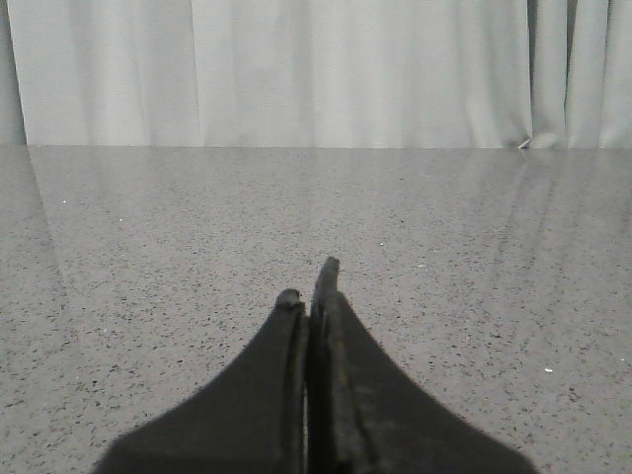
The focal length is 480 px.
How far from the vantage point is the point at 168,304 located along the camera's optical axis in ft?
1.064

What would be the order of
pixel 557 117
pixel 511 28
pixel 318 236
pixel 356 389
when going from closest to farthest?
pixel 356 389, pixel 318 236, pixel 511 28, pixel 557 117

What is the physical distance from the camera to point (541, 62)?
728mm

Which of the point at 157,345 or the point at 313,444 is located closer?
the point at 313,444

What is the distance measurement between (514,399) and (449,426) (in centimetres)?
19.8

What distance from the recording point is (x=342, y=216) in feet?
1.587

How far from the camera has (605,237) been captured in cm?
43.0

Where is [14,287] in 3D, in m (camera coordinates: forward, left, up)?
(0.348, 0.216, -0.052)

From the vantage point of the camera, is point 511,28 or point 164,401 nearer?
point 164,401

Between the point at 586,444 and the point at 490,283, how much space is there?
147 mm

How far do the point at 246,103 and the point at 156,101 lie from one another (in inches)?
5.60

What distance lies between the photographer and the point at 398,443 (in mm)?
61

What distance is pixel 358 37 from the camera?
728mm

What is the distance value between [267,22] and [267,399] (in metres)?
0.725

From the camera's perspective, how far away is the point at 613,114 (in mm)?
758

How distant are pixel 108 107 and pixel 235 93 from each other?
8.15 inches

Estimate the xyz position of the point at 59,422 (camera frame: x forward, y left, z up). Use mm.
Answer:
(225, 119, -96)

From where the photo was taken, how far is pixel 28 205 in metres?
0.521

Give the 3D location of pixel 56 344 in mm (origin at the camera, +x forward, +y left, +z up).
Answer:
(283, 151, -75)

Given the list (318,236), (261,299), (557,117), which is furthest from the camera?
(557,117)

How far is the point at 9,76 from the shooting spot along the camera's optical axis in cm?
76.9

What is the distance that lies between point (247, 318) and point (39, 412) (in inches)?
4.68

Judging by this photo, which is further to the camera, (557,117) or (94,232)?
(557,117)
